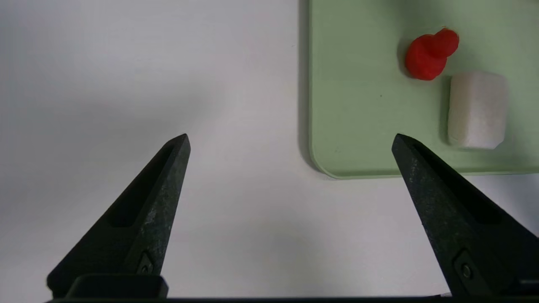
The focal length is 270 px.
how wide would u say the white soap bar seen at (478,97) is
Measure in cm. 6.2
